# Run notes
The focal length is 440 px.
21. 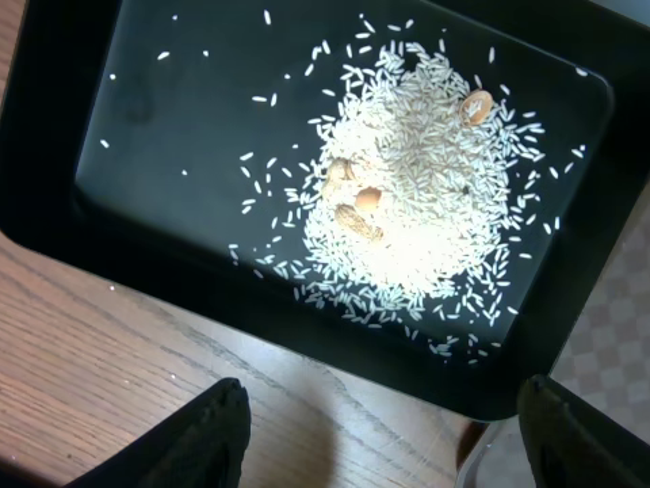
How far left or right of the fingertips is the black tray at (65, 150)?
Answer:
Left 159 mm
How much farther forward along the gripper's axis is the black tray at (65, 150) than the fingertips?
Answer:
148 mm
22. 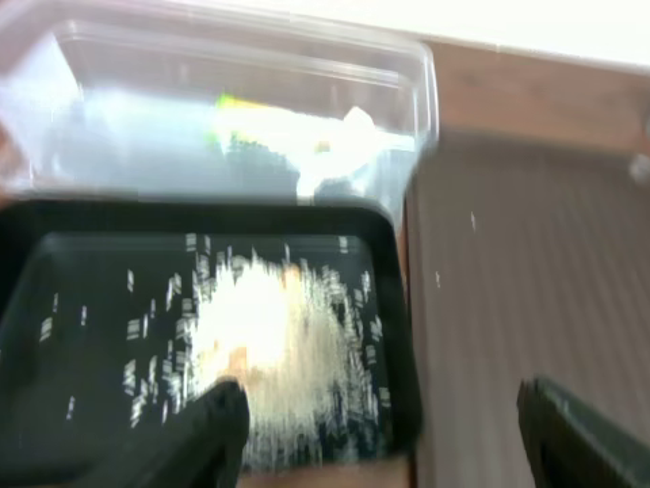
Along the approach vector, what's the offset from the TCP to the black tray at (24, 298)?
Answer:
172 mm
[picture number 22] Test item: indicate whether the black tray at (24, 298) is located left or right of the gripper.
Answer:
Left
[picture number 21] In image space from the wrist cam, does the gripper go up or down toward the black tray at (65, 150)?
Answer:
Up
